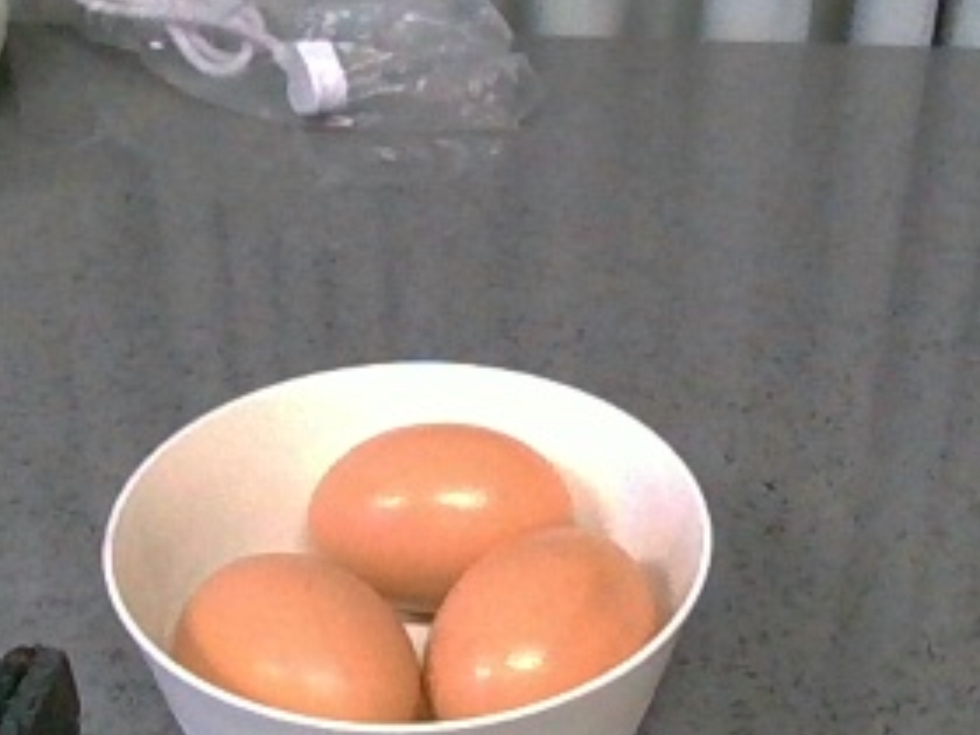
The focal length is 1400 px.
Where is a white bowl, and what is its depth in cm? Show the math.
Pixel: (218, 495)
Edge pixels: (177, 716), (684, 462)
Span in the image = √((684 − 177)² + (716 − 462)²) = 567 px
True span ≈ 11.4 cm
Depth = focal length × true span ÷ span in the image = 1400 × 11.4 ÷ 567 = 28.1 cm
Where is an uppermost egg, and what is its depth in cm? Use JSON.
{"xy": [421, 495], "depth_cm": 29.5}
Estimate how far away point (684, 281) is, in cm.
47.8
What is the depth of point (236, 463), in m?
0.30
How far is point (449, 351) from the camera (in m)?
0.43
